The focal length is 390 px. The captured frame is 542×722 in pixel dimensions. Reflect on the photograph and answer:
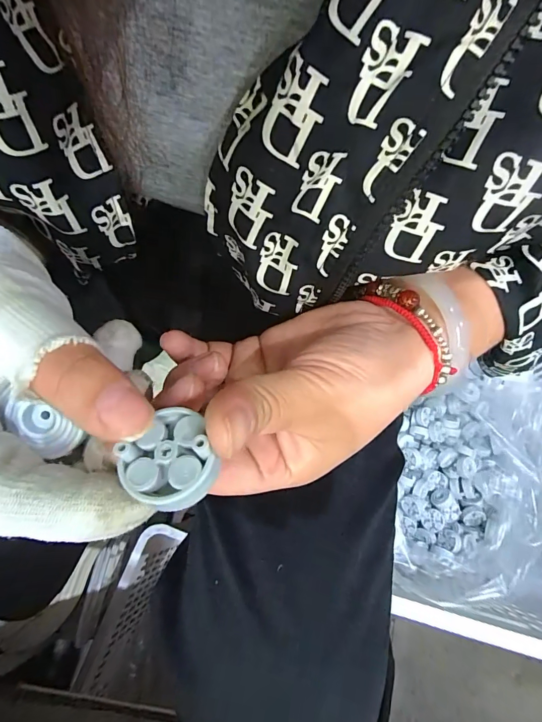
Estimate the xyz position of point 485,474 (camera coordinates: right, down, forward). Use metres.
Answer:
(0.308, 0.162, 0.556)

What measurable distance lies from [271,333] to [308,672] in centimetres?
16.7

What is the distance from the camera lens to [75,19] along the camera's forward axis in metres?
0.137

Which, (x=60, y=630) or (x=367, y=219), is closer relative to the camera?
(x=367, y=219)

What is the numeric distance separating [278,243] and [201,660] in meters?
0.227

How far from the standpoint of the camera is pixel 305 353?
149mm

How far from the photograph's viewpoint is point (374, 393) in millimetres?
147

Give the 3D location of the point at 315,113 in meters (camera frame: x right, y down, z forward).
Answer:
(0.014, -0.078, 0.122)

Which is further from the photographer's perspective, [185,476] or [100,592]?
[100,592]

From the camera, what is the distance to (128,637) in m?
0.806

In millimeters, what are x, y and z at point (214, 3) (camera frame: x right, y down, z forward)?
(-19, -123, 133)

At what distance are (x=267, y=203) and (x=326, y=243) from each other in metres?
0.029

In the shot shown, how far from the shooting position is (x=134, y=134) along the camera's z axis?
0.163 m

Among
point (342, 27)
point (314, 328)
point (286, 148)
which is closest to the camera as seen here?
point (342, 27)

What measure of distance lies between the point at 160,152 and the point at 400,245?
0.362 ft

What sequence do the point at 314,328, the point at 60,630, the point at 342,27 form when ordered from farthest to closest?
1. the point at 60,630
2. the point at 314,328
3. the point at 342,27

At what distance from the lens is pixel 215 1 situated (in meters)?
0.133

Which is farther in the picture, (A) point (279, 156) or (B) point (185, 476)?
(A) point (279, 156)

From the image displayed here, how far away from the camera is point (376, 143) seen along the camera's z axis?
137mm

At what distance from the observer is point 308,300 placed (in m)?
0.187

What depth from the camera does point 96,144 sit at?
0.533 feet

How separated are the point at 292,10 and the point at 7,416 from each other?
0.165 m
